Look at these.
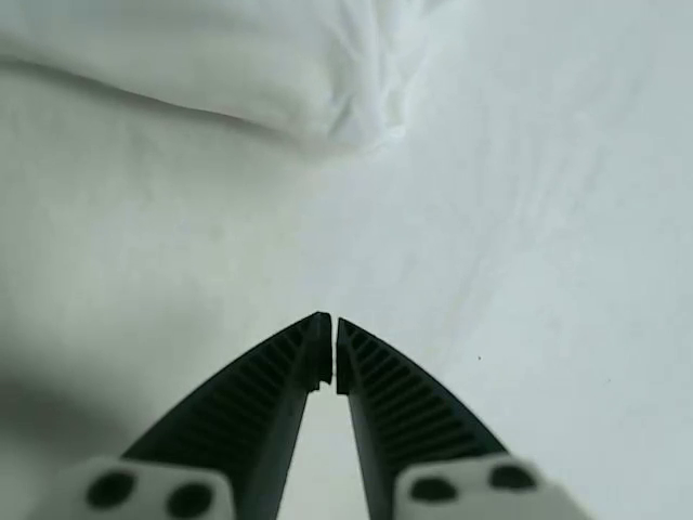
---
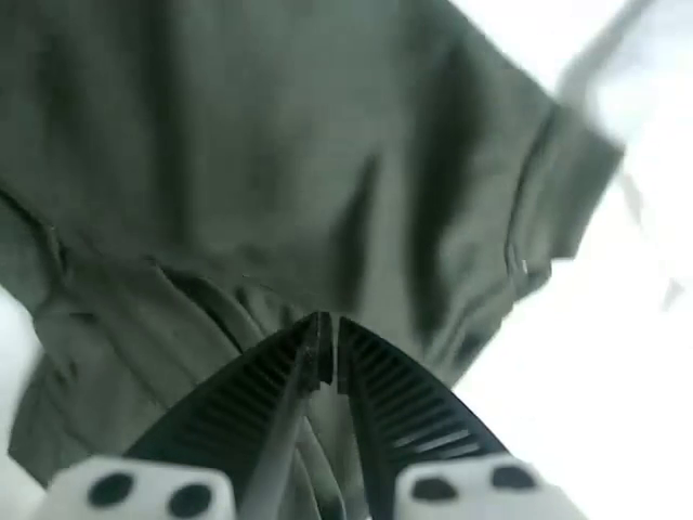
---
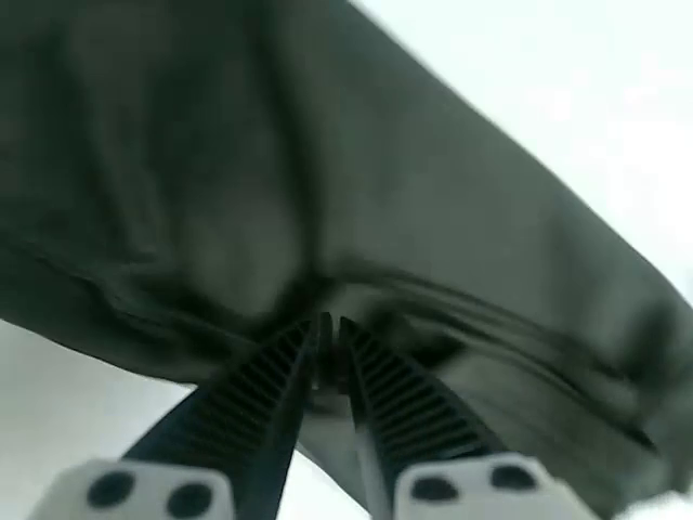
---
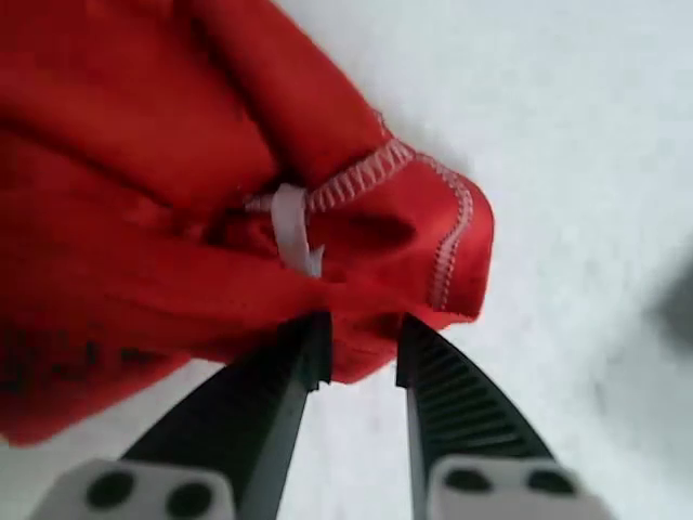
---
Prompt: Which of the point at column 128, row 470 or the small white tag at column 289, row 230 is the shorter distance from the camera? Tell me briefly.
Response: I'd say the point at column 128, row 470.

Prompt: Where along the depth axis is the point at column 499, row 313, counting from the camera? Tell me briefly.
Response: Depth: 6.4 inches.

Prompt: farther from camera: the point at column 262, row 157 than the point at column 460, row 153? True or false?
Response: false

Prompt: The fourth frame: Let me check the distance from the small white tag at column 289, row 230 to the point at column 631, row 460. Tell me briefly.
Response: approx 5.8 inches

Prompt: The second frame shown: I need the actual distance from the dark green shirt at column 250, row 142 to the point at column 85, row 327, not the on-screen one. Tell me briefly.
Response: They're about 3.2 inches apart.

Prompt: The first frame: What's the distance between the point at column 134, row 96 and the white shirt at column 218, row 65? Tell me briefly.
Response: That's roughly 1.2 inches.

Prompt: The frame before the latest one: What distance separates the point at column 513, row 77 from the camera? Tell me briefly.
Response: 7.0 inches or so.

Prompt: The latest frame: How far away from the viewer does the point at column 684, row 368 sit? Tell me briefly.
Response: The depth is 6.6 inches.

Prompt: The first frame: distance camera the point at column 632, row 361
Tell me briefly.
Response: I'd estimate 8.0 inches.

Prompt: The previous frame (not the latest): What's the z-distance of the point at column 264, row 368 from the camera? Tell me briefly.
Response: The point at column 264, row 368 sits about 4.3 inches away.

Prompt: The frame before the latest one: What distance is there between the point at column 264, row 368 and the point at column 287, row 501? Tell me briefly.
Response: roughly 4.5 inches

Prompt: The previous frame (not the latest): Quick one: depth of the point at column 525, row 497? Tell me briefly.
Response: It's roughly 2.9 inches from the lens.

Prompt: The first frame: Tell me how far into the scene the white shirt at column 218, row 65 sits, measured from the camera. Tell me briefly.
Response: It's about 6.4 inches away.

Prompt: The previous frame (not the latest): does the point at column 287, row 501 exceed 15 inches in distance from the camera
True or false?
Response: false

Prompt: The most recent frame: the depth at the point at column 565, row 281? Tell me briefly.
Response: Maybe 6.3 inches.

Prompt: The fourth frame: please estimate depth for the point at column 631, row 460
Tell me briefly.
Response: 6.8 inches or so.

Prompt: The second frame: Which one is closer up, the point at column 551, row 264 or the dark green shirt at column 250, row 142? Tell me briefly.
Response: That would be the dark green shirt at column 250, row 142.

